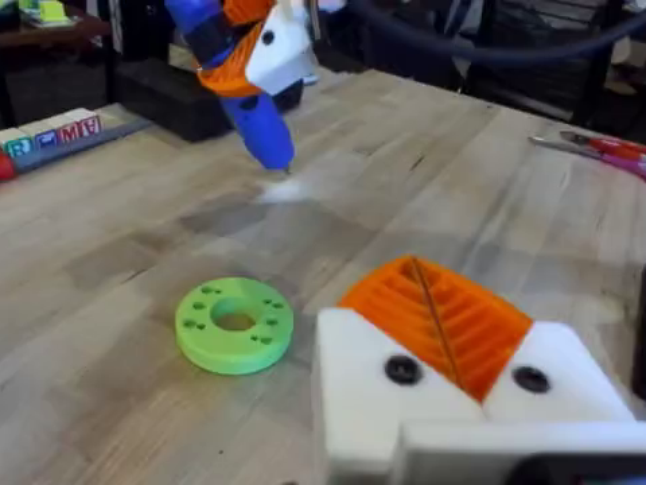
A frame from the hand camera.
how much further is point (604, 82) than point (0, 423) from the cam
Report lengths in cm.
roughly 135.1 centimetres
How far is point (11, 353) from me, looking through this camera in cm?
roughly 33.3 centimetres
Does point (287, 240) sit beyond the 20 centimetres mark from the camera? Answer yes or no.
yes
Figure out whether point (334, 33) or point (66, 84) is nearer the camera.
point (334, 33)
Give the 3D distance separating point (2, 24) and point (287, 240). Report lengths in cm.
roughly 122.5 centimetres
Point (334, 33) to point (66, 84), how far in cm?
roughly 307.4 centimetres
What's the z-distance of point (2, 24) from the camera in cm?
roughly 123.0 centimetres
